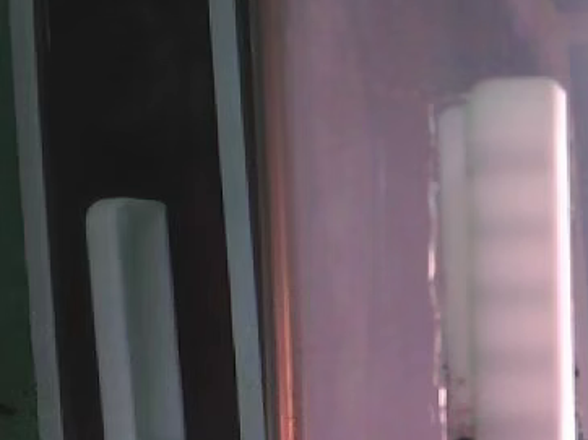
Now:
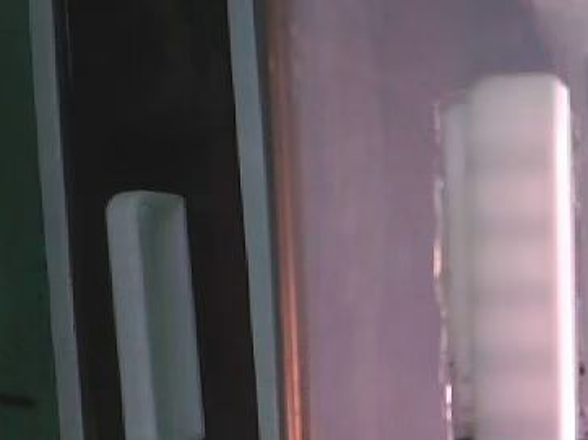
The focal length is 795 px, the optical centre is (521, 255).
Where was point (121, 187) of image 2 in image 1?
[101, 195]
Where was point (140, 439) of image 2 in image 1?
out of view
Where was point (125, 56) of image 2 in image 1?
[107, 62]
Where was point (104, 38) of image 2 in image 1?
[86, 44]
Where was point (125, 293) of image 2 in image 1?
[106, 301]
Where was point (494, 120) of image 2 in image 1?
moved
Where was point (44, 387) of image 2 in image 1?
[24, 396]
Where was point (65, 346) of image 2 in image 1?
[45, 355]
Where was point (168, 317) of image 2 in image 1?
[149, 325]
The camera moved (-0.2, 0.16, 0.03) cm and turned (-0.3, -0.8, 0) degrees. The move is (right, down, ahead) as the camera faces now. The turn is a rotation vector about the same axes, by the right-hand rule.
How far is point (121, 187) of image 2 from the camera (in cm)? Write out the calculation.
In image 1: (101, 195)
Lens distortion: small
Corrected for the turn = (101, 195) rotated by (0.3, 0.8, 0) degrees = (115, 191)
Parallax in x = 115 − 121 = -6 px, too small to triangulate
Depth by eye ≈ 31.4 cm
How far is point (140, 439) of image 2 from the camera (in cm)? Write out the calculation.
In image 1: out of view, so can't triangulate
Depth by eye ≈ 29.4 cm
